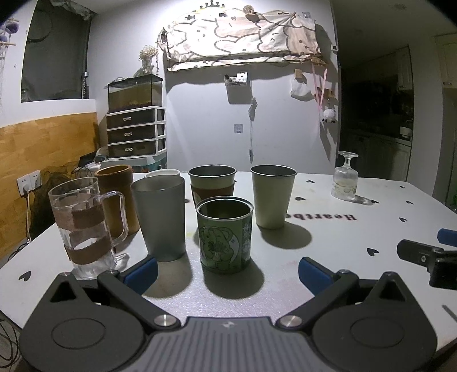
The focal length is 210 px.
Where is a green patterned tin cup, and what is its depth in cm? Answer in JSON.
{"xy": [230, 257], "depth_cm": 26.0}
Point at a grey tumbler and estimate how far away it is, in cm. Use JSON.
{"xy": [159, 195], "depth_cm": 24.3}
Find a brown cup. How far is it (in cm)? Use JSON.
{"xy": [118, 177], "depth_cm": 30.9}
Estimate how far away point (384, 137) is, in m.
1.886
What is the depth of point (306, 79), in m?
1.053
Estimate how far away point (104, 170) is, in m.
0.338
